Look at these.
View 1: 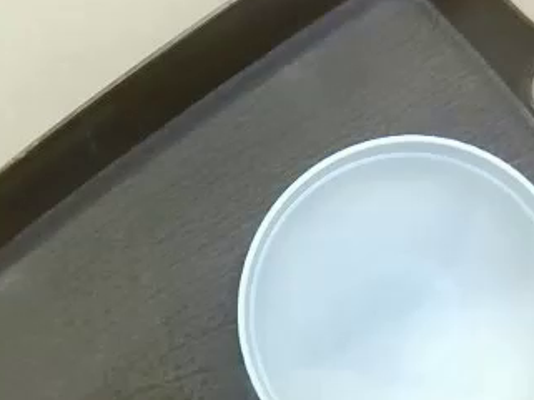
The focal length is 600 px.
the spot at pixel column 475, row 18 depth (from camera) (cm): 25.6
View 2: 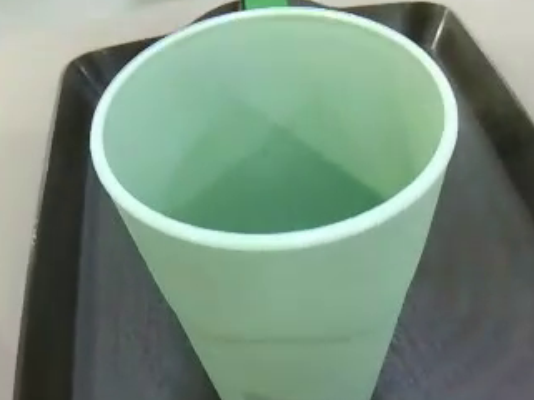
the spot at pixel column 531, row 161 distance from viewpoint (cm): 32.4
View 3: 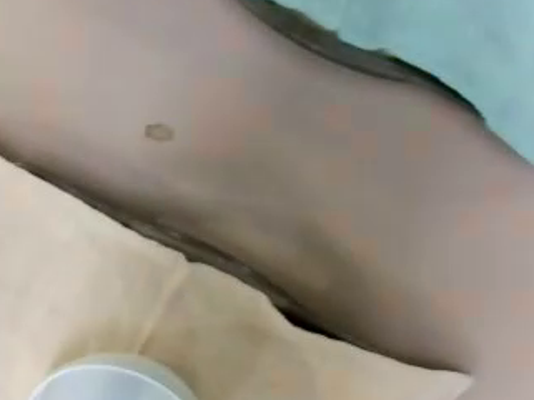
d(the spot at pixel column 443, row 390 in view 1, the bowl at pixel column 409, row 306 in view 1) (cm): 3.6
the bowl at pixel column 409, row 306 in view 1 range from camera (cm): 23.0
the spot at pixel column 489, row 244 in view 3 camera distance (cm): 33.6
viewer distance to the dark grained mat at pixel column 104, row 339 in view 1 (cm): 24.2
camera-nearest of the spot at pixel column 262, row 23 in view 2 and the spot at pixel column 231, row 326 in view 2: spot at pixel column 231, row 326 in view 2
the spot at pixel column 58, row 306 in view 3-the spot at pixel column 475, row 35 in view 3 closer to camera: spot at pixel column 475, row 35 in view 3
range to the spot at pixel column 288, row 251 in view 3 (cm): 34.5
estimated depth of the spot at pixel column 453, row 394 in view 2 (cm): 25.2
